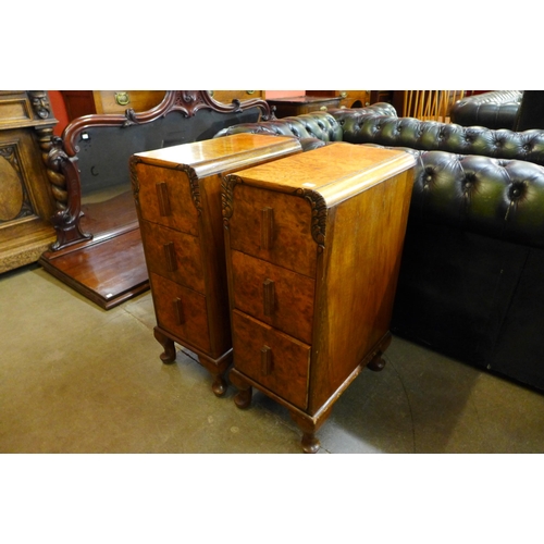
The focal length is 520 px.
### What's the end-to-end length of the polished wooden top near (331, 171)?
I'd guess 0.47 m.

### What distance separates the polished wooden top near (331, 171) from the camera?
It's 1.32 m away.

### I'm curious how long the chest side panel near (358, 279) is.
0.67 m.

